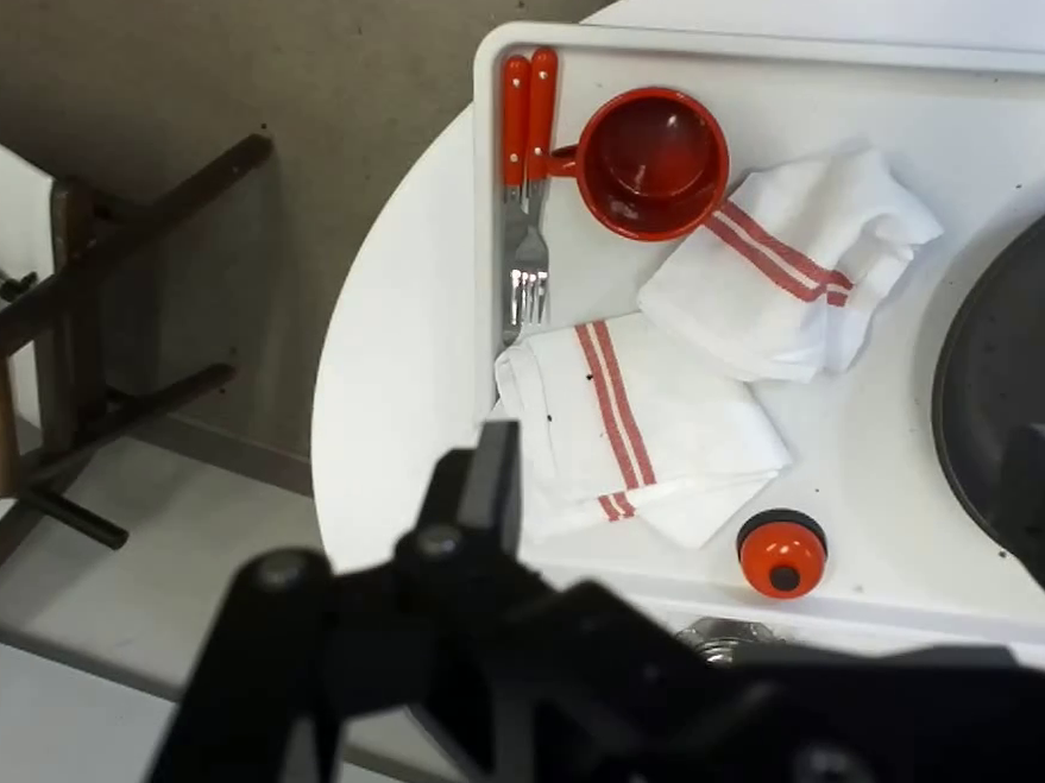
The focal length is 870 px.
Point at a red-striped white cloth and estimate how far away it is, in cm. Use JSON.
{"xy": [767, 291], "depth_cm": 55.1}
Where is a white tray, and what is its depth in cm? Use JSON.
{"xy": [1000, 127], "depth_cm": 55.0}
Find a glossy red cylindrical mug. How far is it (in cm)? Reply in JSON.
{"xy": [646, 163], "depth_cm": 58.1}
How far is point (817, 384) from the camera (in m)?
0.649
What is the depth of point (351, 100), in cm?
142.4
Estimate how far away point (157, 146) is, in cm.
151.2
